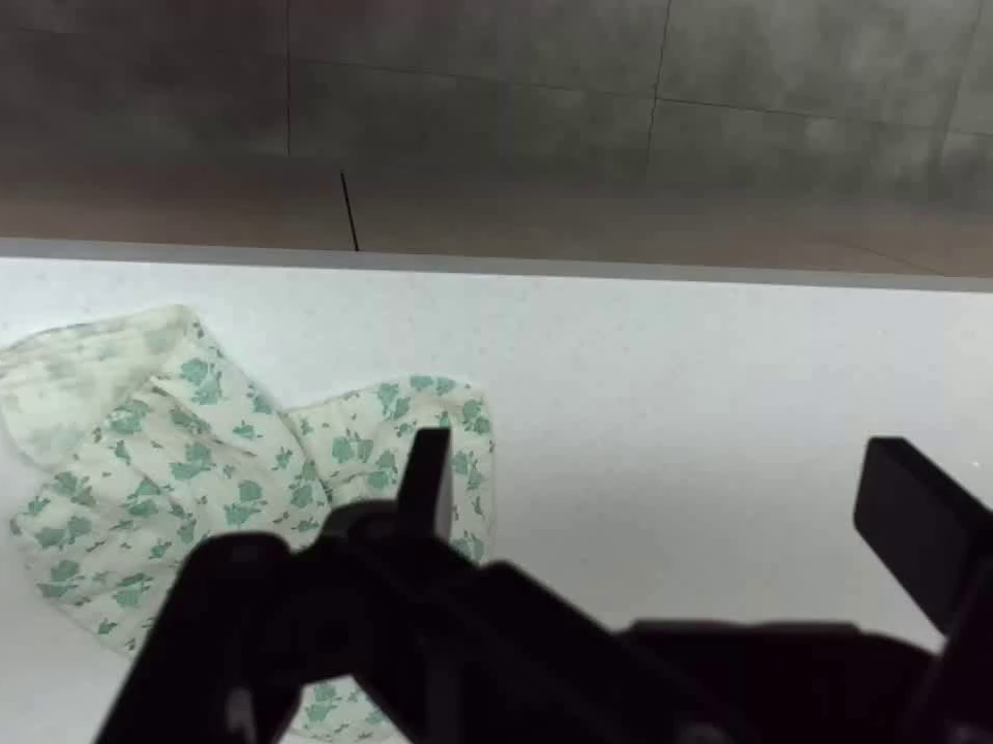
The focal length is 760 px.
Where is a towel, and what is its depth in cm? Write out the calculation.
Location: (173, 475)
Opposite edges: (24, 505), (488, 412)
Size in pixels = √((488 − 24)² + (505 − 412)²) = 473 px
Actual size ≈ 25.4 cm
Distance from the camera = focal length × actual size ÷ size in pixels = 760 × 25.4 ÷ 473 = 40.8 cm
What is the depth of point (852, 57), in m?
1.356
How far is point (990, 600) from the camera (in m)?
0.093
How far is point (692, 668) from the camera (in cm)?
8.6
